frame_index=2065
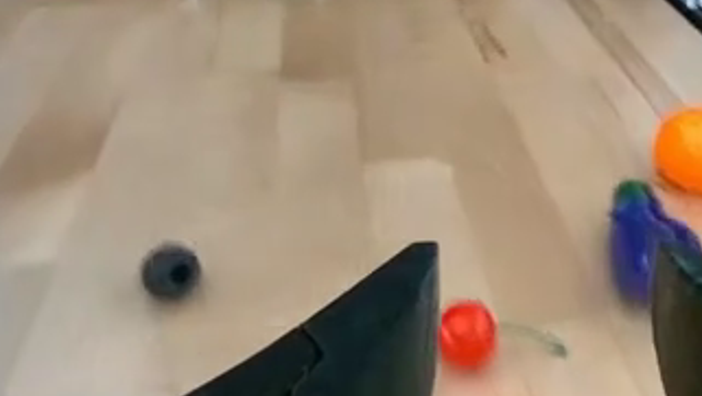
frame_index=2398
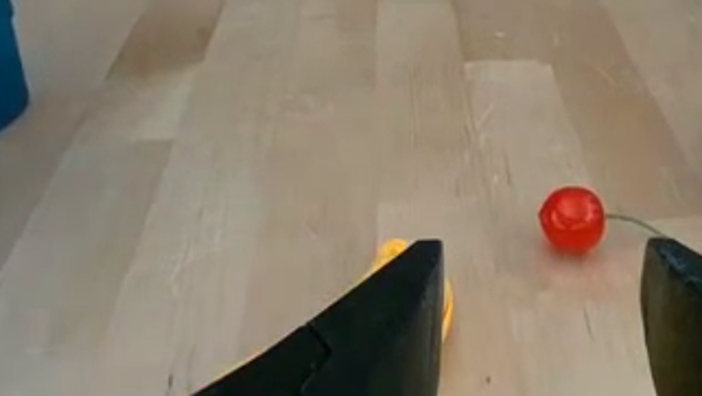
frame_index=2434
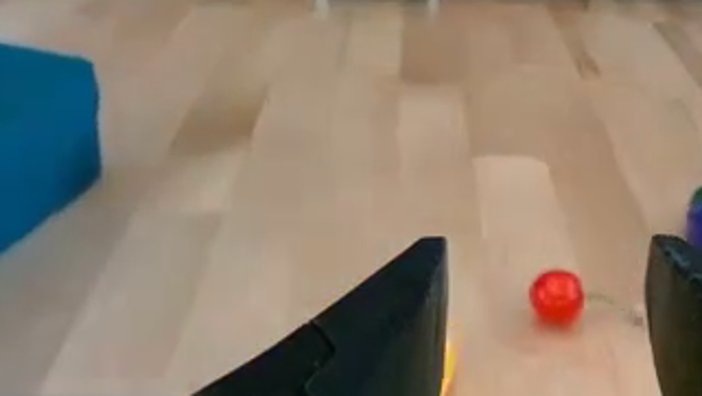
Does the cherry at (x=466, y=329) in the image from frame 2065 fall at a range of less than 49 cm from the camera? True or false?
True

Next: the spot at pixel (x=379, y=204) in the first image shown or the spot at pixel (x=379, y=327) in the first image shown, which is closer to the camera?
The nearer one is the spot at pixel (x=379, y=327) in the first image shown.

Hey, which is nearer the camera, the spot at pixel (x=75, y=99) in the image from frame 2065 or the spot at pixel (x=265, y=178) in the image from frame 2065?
The spot at pixel (x=265, y=178) in the image from frame 2065 is closest.

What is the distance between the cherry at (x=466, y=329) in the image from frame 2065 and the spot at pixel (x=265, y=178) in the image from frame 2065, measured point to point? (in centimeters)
My estimate is 16.2 cm.

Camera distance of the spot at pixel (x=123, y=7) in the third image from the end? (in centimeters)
It's roughly 58.4 cm from the lens.

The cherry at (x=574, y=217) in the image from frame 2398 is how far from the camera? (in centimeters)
Roughly 25.4 cm from the viewpoint.

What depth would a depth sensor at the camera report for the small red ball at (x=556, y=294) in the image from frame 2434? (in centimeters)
About 31.0 cm.

